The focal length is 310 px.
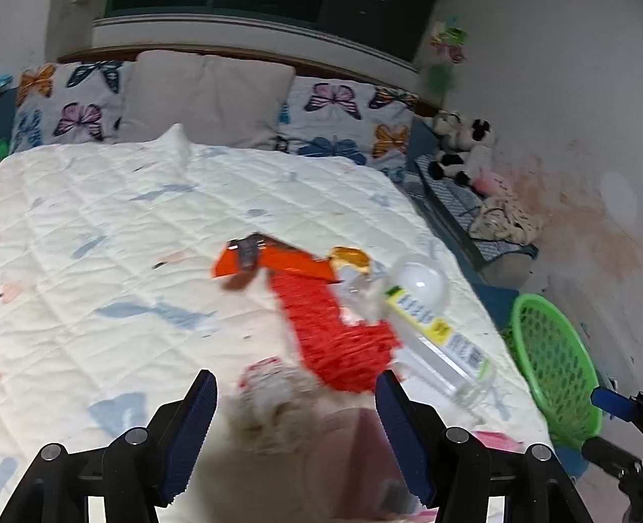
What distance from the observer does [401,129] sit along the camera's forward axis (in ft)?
3.92

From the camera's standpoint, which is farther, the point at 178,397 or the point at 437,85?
the point at 437,85

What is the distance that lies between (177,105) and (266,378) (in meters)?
1.05

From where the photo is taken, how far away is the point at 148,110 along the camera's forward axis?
871 mm

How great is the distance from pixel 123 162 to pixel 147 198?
0.418 ft

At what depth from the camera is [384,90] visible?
43.83 inches

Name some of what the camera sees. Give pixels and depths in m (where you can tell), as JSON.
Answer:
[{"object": "white quilted bed", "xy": [67, 281], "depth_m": 0.216}, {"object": "orange wrapper", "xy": [269, 261], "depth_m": 0.239}, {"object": "yellow label", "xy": [439, 329], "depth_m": 0.233}, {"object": "pink package", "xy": [360, 474], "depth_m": 0.153}, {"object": "red mesh bag", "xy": [335, 337]}, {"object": "basket", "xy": [552, 362], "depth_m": 0.450}]

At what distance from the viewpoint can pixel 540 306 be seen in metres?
0.44

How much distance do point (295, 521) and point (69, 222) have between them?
0.37m

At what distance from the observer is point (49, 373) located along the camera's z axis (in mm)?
153

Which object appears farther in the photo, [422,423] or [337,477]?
[337,477]

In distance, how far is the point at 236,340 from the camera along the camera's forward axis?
23.2cm

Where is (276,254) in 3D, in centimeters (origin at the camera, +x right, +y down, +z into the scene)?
(-3.5, -0.6, 24.4)

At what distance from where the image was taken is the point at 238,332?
23.8 cm

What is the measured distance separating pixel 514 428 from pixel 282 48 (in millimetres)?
1962

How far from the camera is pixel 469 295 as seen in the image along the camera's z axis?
0.38 meters

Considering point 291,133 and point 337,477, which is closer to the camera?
point 337,477

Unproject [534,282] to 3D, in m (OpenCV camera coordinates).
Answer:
(0.846, 0.055, 1.020)
